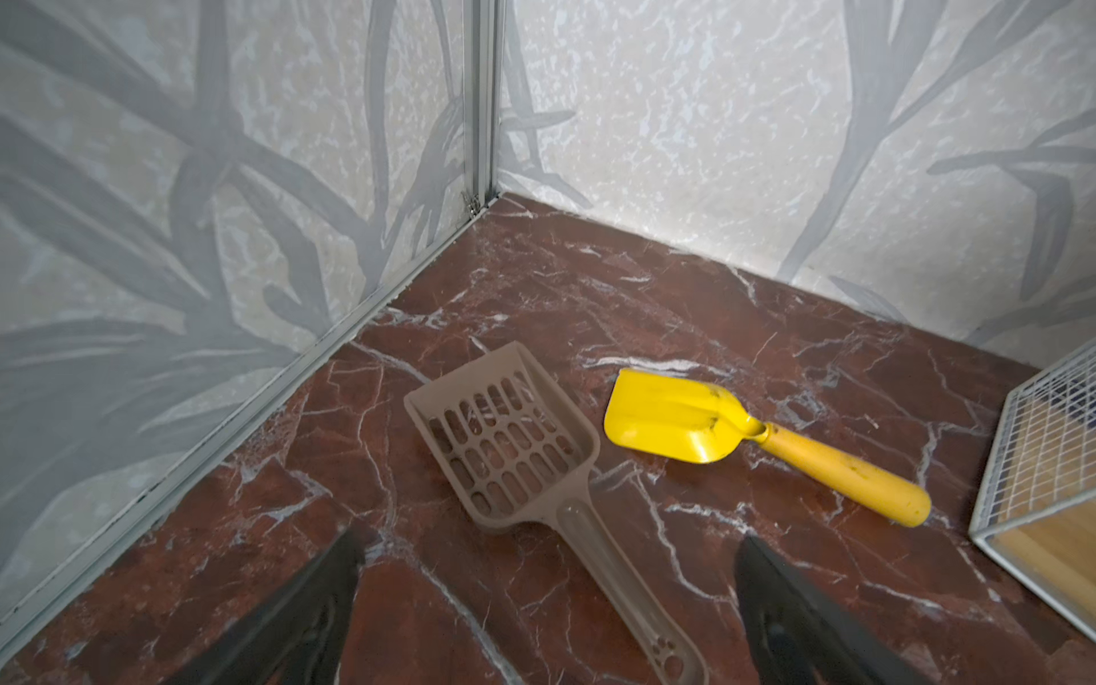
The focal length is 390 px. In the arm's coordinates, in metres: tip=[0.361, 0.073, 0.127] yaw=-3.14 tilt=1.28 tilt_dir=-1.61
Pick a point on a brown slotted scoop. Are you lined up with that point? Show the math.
Brown slotted scoop: pixel (503, 438)
Where the gripper would land if lowered straight down: (509, 663)
Offset right in the picture ~ -0.010 m
Offset up in the picture ~ 0.109 m
Picture right, in the arm's axes = (cos(yaw), sin(yaw)) = (cos(-3.14), sin(-3.14)) = (-1.000, -0.002)
Picture up, in the arm's axes = (-sin(yaw), cos(yaw)) = (0.002, -1.000)
Move = offset right * picture right + offset up * picture up = -0.010 * (-1.000, -0.002) + 0.109 * (0.002, -1.000) = (0.010, -0.109) m
Target = tip + move = (0.361, 0.073) + (0.010, -0.109) = (0.371, -0.036) m
Distance to move = sqrt(0.010**2 + (-0.109)**2) = 0.109 m
Lined up (within 0.02 m)? 0.109 >= 0.02, so no
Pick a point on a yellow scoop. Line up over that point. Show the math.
Yellow scoop: pixel (669, 424)
Where the gripper would land if lowered straight down: (509, 663)
Offset right in the picture ~ 0.097 m
Offset up in the picture ~ 0.114 m
Picture right, in the arm's axes = (cos(yaw), sin(yaw)) = (cos(-3.14), sin(-3.14)) = (-1.000, -0.002)
Picture up, in the arm's axes = (-sin(yaw), cos(yaw)) = (0.002, -1.000)
Move = offset right * picture right + offset up * picture up = 0.097 * (-1.000, -0.002) + 0.114 * (0.002, -1.000) = (-0.097, -0.114) m
Target = tip + move = (0.361, 0.073) + (-0.097, -0.114) = (0.264, -0.041) m
Distance to move = sqrt((-0.097)**2 + (-0.114)**2) = 0.150 m
Already lined up (within 0.02 m)? 0.150 >= 0.02, so no
